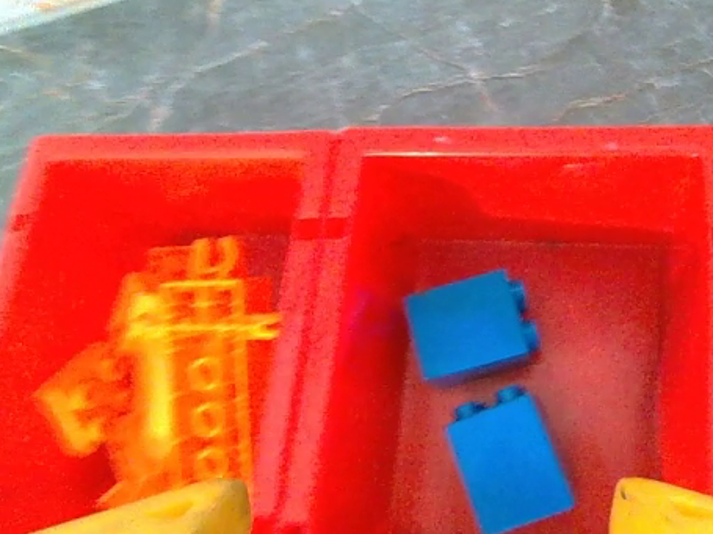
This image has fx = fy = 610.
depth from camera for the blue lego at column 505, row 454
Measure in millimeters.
201 mm

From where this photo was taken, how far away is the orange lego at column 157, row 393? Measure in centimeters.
23.2 cm

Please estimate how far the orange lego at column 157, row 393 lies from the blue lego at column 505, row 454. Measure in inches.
5.2 in

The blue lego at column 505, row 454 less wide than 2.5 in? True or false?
true

